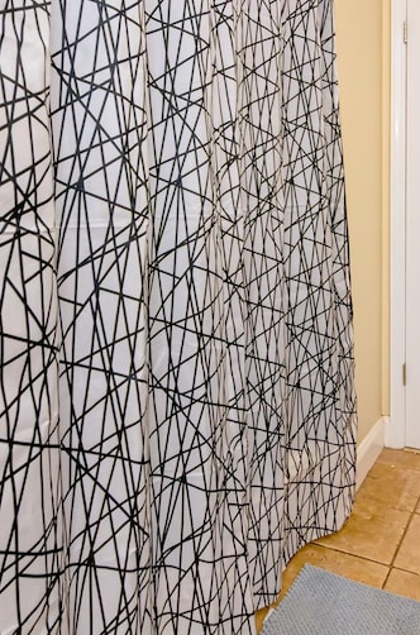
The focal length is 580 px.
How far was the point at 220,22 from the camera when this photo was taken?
1223 millimetres

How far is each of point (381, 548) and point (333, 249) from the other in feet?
3.28

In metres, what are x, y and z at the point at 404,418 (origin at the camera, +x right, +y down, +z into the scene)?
(0.89, 0.44, 2.69)

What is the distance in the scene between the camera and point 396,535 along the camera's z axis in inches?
83.4

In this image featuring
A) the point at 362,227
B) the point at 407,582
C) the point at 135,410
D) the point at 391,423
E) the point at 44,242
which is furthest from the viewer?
the point at 391,423

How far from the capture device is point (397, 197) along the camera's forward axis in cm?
249

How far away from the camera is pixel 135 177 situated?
3.30ft

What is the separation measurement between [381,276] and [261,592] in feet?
4.56

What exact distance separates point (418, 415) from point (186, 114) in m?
2.00

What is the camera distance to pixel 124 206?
3.28 ft

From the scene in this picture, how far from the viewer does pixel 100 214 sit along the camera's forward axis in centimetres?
99

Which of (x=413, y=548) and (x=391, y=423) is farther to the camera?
(x=391, y=423)

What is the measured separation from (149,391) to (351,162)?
1.35m

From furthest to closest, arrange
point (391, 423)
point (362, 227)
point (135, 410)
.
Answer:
1. point (391, 423)
2. point (362, 227)
3. point (135, 410)

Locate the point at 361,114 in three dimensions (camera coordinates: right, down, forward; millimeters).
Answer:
(613, -821, 2198)

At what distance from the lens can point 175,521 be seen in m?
1.31

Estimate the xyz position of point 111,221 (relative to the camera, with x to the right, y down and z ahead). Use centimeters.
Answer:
(-17, -17, 100)

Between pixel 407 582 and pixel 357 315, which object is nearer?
pixel 407 582

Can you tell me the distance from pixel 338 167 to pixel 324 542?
1.26 metres

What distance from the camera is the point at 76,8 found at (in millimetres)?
904

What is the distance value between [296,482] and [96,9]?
152cm

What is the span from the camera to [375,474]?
2519mm

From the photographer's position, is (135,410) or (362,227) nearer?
(135,410)
